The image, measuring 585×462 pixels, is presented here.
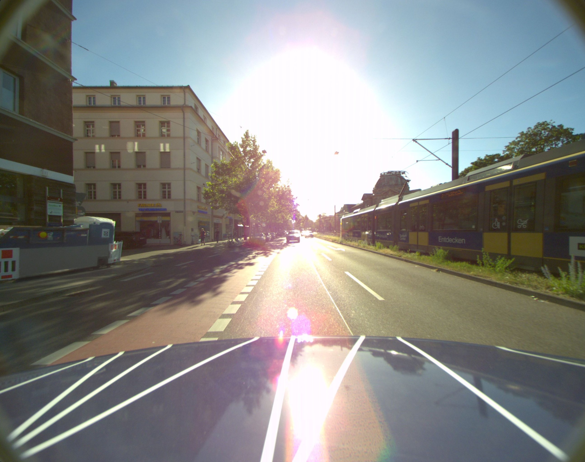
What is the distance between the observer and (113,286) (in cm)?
698

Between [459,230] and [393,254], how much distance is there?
3776 mm

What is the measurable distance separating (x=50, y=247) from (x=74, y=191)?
185 inches

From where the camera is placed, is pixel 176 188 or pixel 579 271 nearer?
pixel 579 271

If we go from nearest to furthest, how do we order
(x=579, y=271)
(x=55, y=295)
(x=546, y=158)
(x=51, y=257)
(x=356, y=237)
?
(x=579, y=271) < (x=546, y=158) < (x=55, y=295) < (x=51, y=257) < (x=356, y=237)

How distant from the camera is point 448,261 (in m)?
7.88

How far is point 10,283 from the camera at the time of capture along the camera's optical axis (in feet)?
19.9

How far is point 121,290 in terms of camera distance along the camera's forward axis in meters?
6.45

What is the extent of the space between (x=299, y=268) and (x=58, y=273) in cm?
877

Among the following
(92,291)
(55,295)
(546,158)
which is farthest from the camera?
(92,291)

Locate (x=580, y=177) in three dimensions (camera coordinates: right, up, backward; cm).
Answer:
(607, 119, -435)

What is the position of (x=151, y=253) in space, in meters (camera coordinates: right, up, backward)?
(-10.75, -1.52, -15.56)

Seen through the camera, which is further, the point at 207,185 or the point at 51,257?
the point at 207,185

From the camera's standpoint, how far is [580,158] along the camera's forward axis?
4457 mm

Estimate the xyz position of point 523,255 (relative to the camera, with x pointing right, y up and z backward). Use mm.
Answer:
(6038, -577, -5406)

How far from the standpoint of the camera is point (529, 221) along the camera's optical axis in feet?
17.6

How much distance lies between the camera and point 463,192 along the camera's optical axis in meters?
7.33

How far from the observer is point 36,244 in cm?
697

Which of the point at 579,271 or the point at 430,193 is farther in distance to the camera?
the point at 430,193

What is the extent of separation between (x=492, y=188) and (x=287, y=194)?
102 feet

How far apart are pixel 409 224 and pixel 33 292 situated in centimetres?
1432

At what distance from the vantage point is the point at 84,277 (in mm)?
7752

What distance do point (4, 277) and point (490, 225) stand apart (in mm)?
14817
